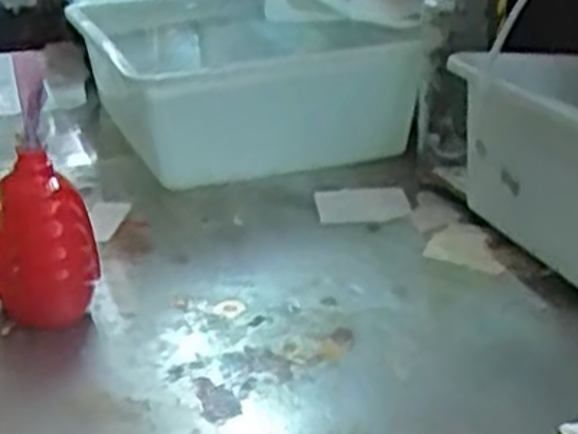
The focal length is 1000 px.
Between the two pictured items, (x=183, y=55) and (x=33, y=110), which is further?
(x=183, y=55)

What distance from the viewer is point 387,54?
3.637 ft

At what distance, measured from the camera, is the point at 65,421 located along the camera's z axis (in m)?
0.737

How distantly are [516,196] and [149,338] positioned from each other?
1.148 feet

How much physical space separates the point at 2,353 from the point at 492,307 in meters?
0.424

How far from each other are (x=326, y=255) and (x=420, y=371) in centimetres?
22.1

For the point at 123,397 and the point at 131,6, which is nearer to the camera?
the point at 123,397

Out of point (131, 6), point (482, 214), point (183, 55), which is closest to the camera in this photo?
point (482, 214)

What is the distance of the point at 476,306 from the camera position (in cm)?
89.4

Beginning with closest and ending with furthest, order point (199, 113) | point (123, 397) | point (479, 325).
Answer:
point (123, 397), point (479, 325), point (199, 113)

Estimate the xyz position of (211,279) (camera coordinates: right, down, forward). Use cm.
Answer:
(-7.4, 5.9, 94.3)

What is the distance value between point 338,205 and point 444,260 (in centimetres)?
15.6

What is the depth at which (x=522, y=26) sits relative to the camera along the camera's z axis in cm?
89.2

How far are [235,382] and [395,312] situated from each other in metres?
0.175

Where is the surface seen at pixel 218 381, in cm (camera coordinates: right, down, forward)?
(-5.6, 13.0, 78.6)

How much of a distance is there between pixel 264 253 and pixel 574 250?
29.9 centimetres

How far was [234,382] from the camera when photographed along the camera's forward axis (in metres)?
0.784

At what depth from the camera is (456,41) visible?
107.0 cm

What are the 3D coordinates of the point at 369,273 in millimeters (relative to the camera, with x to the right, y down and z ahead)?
(76, 53, 952)

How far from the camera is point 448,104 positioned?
3.700ft

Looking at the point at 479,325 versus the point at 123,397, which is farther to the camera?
the point at 479,325

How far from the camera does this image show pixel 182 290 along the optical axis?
928mm

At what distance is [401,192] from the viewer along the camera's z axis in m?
1.115
